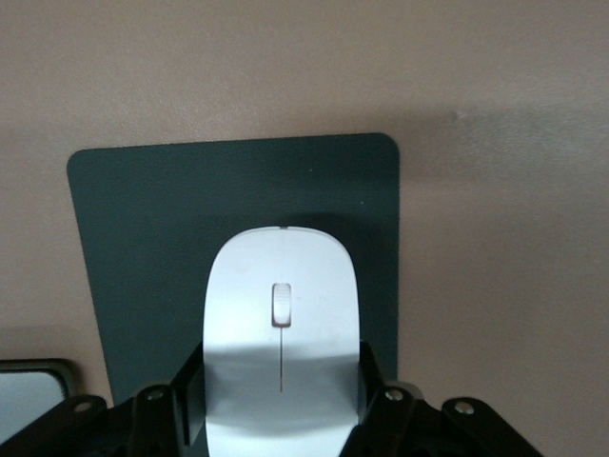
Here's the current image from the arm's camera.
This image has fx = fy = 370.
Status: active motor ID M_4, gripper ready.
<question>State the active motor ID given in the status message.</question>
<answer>M_4</answer>
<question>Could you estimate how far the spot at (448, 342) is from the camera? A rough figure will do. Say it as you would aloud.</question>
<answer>Twenty centimetres</answer>
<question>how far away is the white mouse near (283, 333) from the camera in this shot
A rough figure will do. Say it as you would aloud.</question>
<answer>Thirteen centimetres</answer>
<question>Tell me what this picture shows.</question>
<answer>A white computer mouse sits between black gripper fingers over a dark green mouse pad on a tan surface.</answer>
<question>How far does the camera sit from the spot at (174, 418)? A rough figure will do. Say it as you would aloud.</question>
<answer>Ten centimetres</answer>
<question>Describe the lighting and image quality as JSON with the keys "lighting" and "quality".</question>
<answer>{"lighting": "dim and uneven, with a shadow across the lower part of the scene", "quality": "slightly soft and grainy"}</answer>
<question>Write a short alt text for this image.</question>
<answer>White computer mouse on a dark mouse pad, framed by a robot gripper.</answer>
